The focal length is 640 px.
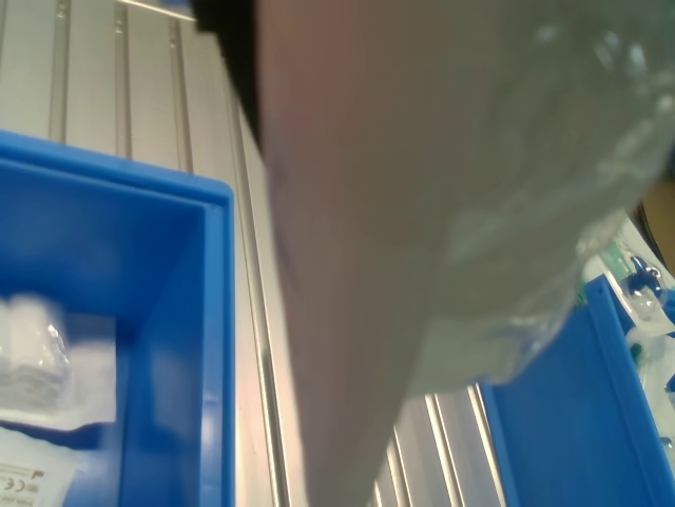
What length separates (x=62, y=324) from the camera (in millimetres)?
313

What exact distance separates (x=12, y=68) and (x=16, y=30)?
34 mm

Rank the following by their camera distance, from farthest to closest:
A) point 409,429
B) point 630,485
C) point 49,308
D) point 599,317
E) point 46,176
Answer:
point 409,429 → point 599,317 → point 630,485 → point 49,308 → point 46,176

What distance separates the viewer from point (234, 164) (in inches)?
18.10

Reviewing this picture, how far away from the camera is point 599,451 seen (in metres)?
0.371

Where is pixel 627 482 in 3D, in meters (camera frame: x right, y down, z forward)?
(0.157, 0.128, 0.352)

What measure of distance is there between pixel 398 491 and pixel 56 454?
20.2 cm

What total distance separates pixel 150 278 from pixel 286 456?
133mm

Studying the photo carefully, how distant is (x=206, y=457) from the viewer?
0.220m

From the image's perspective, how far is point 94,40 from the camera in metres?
0.452

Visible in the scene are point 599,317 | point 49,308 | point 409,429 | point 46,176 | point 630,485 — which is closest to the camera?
point 46,176

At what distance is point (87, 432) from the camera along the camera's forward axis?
0.314 m

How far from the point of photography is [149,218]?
0.273 meters

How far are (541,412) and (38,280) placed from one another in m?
0.309

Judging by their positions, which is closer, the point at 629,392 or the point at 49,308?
the point at 49,308

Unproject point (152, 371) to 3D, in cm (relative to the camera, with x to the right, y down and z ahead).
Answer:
(-8.7, 5.9, 30.4)

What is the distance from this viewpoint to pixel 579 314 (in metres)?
0.402

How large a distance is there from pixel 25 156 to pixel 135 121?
20.3 cm

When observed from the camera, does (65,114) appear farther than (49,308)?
Yes

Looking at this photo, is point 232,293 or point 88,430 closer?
point 232,293

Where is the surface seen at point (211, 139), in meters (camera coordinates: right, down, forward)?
(-0.090, -0.076, 0.460)

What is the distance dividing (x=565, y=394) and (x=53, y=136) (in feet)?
1.160

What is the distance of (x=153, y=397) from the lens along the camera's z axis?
29.4 cm
